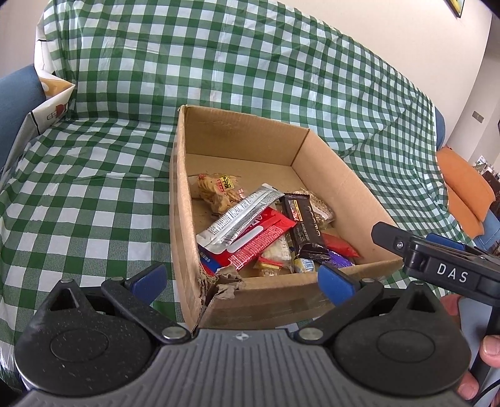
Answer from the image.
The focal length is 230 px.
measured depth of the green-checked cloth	32.6 cm
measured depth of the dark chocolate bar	33.0 cm
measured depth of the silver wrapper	29.8 cm
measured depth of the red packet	29.3 cm
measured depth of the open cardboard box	40.5 cm
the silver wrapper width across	3.2 cm
